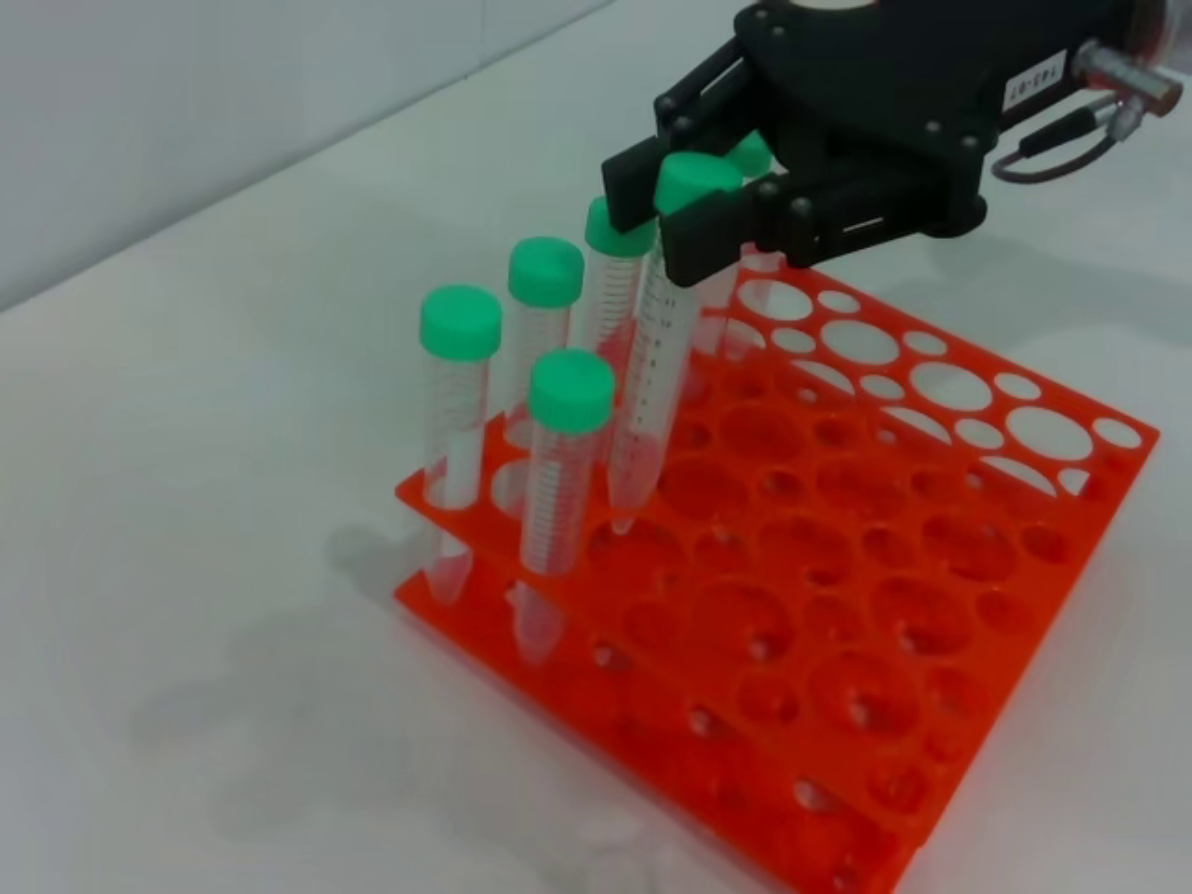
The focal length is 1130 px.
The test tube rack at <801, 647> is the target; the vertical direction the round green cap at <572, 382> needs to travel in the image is down.
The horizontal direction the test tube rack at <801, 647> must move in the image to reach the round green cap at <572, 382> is left.
